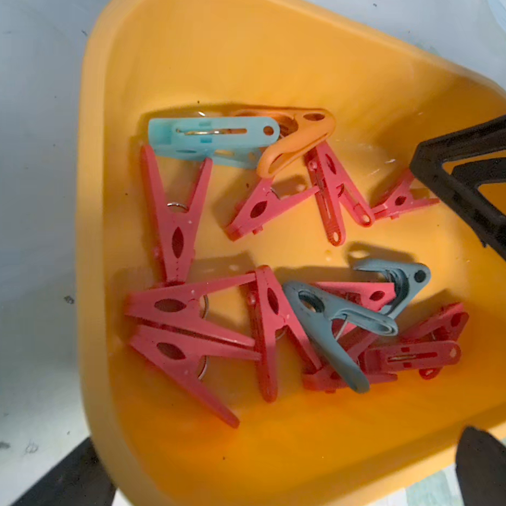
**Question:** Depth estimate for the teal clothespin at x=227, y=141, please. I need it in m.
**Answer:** It's about 0.167 m away.

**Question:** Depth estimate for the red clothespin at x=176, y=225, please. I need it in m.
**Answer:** It's about 0.153 m away.

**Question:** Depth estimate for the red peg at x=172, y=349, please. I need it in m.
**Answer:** It's about 0.147 m away.

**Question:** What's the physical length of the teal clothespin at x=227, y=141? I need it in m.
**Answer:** Estimated 0.056 m.

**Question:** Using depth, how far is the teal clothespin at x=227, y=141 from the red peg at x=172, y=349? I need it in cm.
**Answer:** It comes to 8.7 cm.

